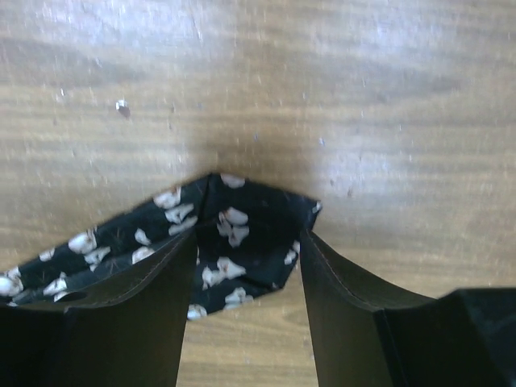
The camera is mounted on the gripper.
1. how far is the hand from the floral cloth located at (247, 223) at the finger tips
1.0cm, roughly.
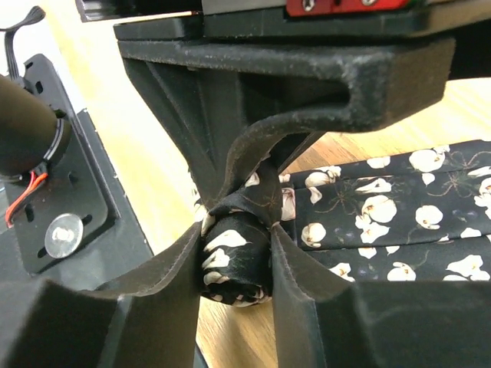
2. how far is the hand from the floral cloth located at (401, 218) at the finger tips
8.2cm, roughly.
